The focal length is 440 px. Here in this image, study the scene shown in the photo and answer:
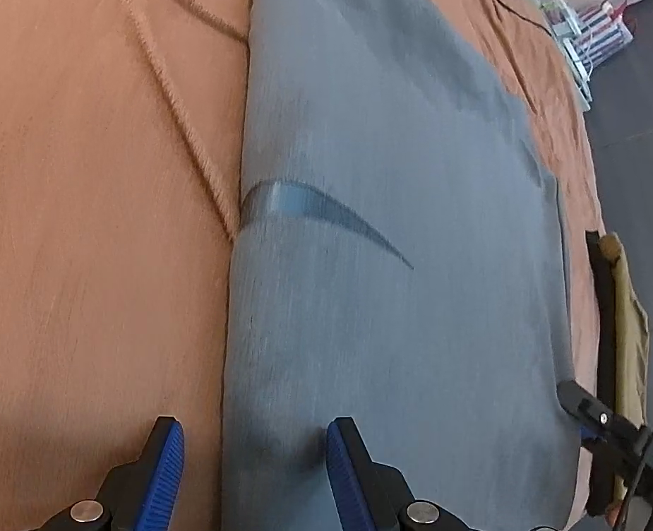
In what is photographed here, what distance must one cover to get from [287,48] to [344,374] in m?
0.128

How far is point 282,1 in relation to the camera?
0.168 metres

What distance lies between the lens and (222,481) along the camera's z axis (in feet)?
0.378

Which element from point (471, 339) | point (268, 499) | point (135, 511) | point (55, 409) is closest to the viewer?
point (135, 511)

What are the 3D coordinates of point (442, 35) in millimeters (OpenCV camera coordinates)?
(75, -140, 233)

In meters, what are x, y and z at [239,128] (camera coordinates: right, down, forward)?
(-0.030, -0.051, 0.152)

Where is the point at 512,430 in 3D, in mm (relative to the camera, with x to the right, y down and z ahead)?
(104, 85, 208)

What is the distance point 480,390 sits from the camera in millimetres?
196

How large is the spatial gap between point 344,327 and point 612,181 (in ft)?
5.511

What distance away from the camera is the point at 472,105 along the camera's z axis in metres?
0.251

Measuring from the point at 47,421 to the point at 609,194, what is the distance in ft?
5.762

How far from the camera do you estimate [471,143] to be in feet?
0.785

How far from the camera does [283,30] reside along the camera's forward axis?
0.533 feet

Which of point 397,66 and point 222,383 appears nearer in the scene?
point 222,383

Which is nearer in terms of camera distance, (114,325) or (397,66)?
(114,325)

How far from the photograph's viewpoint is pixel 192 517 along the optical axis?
0.106 metres

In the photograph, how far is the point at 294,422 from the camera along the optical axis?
0.122 metres

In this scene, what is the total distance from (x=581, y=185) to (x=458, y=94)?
443mm

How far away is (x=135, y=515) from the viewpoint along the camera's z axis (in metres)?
0.066

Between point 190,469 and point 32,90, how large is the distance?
12.5cm

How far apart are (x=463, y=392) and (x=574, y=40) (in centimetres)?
168.7

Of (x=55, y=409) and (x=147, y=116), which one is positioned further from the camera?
(x=147, y=116)

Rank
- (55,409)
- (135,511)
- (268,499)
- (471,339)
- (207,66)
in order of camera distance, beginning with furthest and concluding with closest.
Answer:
(471,339) > (207,66) > (268,499) > (55,409) > (135,511)
